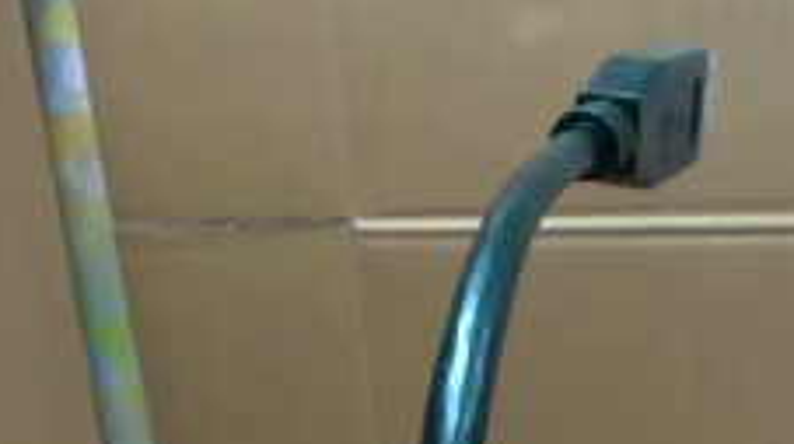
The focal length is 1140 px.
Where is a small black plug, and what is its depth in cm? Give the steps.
Position in the image: (652, 82)
Endpoints: (622, 185), (640, 53)
Apparent size = sqrt((640 - 622)^2 + (185 - 53)^2) = 133 px
True size: about 1.8 cm
Depth = focal length * true size / apparent size = 1140 * 1.8 / 133 = 15.4 cm
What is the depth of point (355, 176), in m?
0.890
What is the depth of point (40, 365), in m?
0.872
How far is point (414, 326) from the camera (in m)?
0.923
